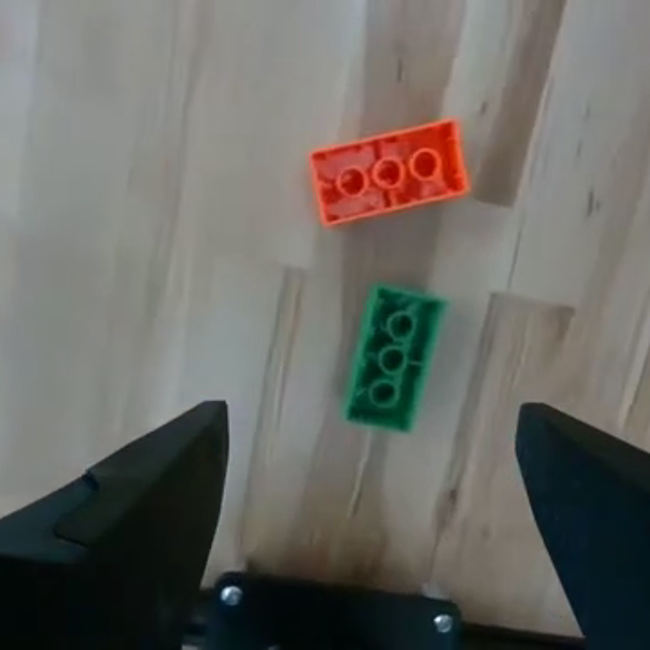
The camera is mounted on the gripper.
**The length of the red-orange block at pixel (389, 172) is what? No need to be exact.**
64 mm

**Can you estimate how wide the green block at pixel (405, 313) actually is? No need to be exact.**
35 mm

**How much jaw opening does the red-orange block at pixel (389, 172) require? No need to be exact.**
31 mm

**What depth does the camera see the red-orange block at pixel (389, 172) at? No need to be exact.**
253 mm

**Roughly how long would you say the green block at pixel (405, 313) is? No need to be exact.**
63 mm

